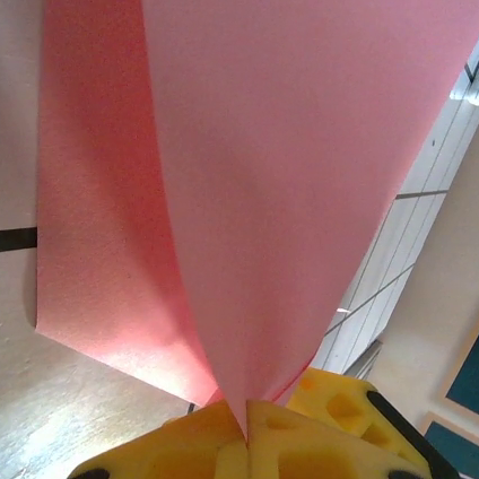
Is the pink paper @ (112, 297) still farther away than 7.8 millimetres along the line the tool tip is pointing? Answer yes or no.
yes
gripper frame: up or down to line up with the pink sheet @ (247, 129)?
up
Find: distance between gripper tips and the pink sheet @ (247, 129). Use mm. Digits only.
67
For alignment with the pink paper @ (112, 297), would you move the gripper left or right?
left
